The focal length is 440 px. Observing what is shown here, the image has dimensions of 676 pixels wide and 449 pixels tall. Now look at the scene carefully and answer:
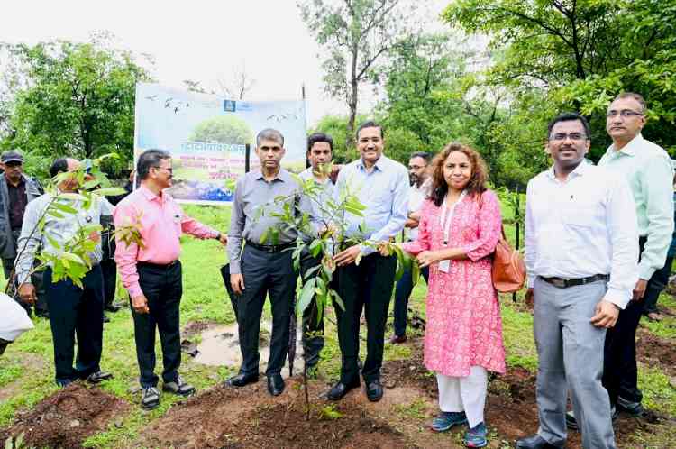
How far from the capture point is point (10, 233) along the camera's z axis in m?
4.87

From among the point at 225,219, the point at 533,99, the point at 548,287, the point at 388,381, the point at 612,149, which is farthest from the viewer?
the point at 225,219

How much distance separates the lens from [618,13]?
705 centimetres

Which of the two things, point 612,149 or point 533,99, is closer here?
point 612,149

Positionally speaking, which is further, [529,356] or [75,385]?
[529,356]

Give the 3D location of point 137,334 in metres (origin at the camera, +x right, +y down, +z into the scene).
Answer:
(-1.48, 0.81, 3.26)

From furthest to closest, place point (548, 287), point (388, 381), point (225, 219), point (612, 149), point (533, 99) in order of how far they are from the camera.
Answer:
point (225, 219) → point (533, 99) → point (388, 381) → point (612, 149) → point (548, 287)

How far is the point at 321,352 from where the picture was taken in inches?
163

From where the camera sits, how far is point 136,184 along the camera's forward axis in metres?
5.07

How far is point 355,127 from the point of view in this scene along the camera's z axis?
20.0m

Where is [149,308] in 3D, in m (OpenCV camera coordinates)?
(-1.38, 0.61, 3.22)

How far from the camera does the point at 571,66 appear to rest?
7.84m

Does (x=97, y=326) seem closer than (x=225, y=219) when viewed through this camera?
Yes

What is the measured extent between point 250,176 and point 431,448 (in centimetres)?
224

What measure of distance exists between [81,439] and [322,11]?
1845 centimetres

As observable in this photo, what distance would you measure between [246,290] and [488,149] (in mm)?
12340

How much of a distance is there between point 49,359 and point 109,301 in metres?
1.37

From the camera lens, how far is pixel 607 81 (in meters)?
5.89

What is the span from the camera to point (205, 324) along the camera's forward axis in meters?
5.02

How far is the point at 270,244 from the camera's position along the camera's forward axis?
10.6 ft

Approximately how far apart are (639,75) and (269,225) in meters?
6.20

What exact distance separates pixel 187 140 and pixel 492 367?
16.6 ft

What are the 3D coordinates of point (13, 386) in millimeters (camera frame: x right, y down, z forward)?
(-2662, 1329, 3631)
